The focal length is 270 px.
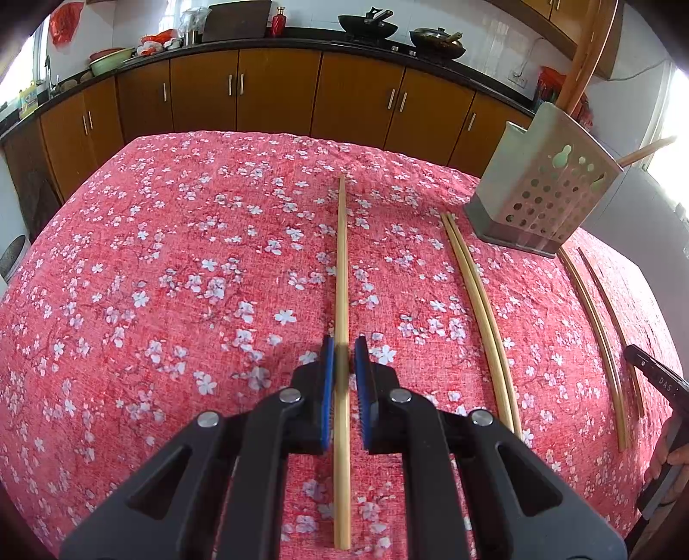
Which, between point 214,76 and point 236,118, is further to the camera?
point 236,118

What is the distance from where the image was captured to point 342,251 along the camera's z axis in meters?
0.167

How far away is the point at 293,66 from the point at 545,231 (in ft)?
3.898

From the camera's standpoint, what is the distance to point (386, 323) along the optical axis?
145 mm

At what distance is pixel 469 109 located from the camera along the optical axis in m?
1.014

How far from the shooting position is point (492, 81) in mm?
1234

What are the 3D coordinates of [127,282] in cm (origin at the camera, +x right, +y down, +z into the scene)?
(-13.6, 0.1, 12.5)

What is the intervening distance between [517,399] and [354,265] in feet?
0.452

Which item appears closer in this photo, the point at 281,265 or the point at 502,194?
the point at 281,265

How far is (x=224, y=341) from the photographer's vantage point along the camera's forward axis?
0.120 m

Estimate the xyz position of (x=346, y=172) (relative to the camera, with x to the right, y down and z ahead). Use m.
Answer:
(0.003, -0.106, 0.244)

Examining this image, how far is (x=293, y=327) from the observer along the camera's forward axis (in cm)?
13.4

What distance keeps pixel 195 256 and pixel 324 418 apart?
13.2 cm

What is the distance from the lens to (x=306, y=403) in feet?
0.234

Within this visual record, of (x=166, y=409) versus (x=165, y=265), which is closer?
(x=166, y=409)

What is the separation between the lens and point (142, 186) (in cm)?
18.5

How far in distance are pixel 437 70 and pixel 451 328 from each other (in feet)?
4.208

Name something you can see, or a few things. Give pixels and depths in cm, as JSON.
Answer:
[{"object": "perforated utensil holder", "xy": [547, 190], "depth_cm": 17.0}, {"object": "tabletop", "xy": [172, 259], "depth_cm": 14.4}]
